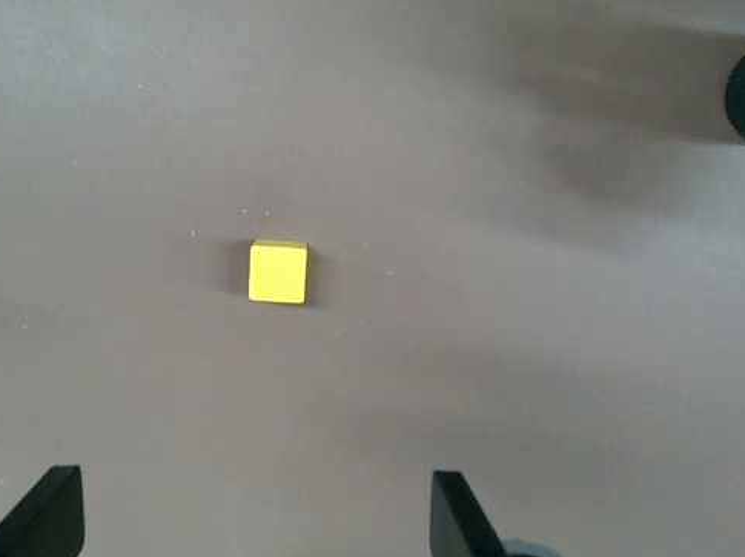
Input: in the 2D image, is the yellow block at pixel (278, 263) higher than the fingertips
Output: Yes.
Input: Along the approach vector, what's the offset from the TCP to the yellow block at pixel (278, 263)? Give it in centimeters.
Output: Looks like 36.9 cm.
